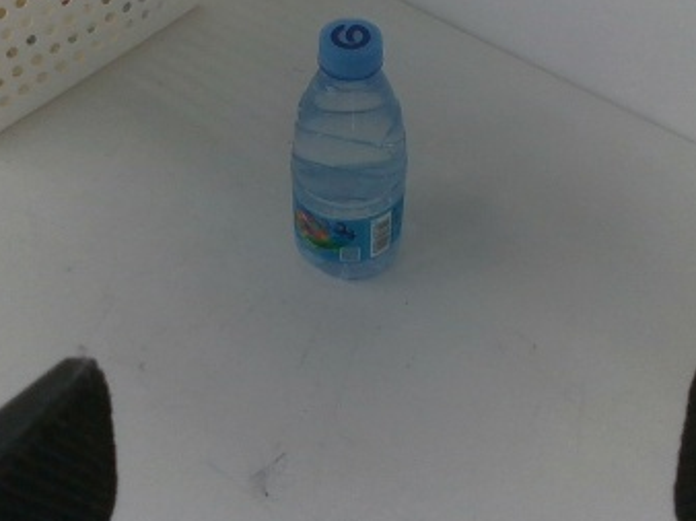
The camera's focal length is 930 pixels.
Question: How far does the bottle sit to either side of the jaws? Answer in millimetres. Leave out the unit. Positive means right.
Answer: -6

Question: What depth would a depth sensor at the camera report for the bottle? Answer in millimetres. Leave out the unit.
Answer: 471

